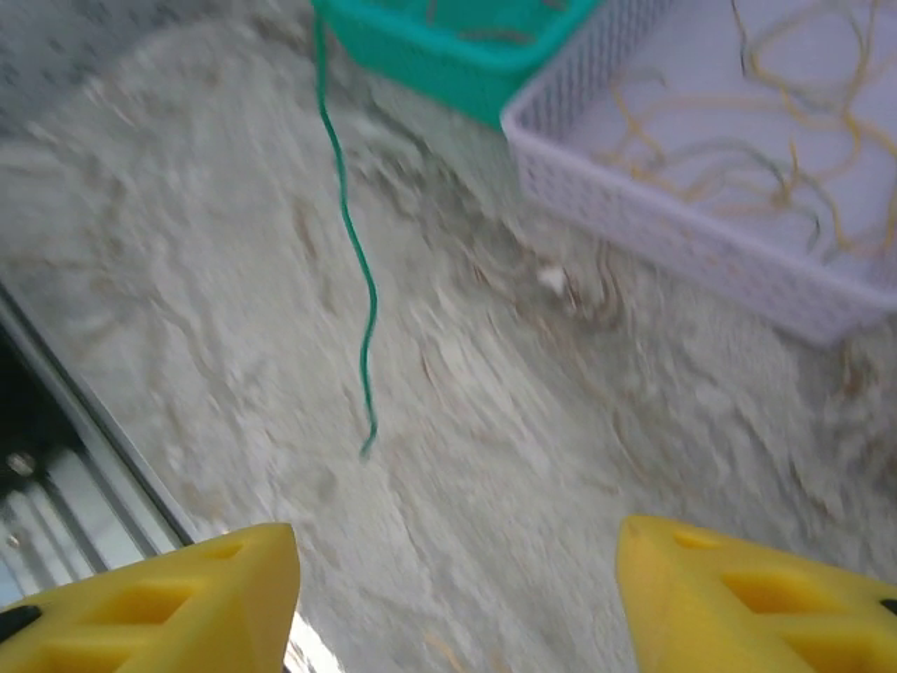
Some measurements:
Looking at the image, are the gripper's fingertips to the left or to the right of the pink basket at 817,304?
Left

Is it true that advancing the gripper 120 millimetres would make its fingertips overshoot the pink basket at 817,304?
No

To get to the pink basket at 817,304, must the teal basket at 466,52 move right or left in the picture?
Right

With respect to the pink basket at 817,304, does the teal basket at 466,52 appear down or up in the frame?
Up

